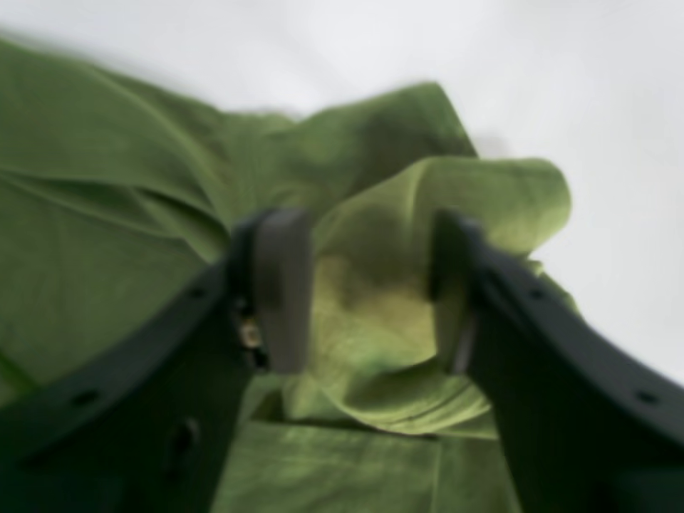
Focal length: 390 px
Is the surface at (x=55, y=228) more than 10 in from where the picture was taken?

No

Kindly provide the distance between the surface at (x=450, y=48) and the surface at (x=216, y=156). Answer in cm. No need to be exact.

12 cm

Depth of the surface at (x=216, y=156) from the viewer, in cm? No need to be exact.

18 cm

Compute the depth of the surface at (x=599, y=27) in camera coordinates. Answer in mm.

163 mm

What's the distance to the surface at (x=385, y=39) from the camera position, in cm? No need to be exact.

18 cm

